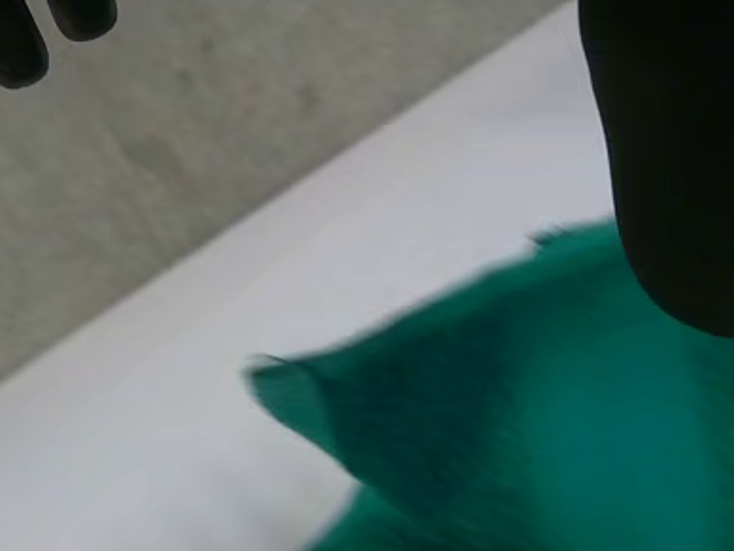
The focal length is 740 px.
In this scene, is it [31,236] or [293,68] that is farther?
[293,68]

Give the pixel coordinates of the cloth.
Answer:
(593, 499)

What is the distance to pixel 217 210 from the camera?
2.403ft

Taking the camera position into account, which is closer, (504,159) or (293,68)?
(504,159)

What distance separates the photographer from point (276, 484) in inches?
12.92

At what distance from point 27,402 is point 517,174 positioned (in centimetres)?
40.4

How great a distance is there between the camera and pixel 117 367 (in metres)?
0.536

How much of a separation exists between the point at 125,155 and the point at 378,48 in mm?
313

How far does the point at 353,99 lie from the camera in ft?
2.648

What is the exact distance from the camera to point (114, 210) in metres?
0.674

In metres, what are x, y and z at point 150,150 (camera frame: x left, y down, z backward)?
(0.207, -0.120, -0.686)

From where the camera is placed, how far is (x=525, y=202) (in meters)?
0.468

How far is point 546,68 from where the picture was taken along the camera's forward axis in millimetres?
724

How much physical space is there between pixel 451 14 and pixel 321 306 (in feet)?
1.757

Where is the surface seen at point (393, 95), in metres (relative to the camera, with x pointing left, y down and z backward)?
(-0.029, -0.205, -0.836)

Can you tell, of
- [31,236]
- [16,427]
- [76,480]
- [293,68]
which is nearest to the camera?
[76,480]

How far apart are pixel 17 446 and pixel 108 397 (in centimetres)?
7.0

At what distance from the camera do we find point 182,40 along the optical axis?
0.690m
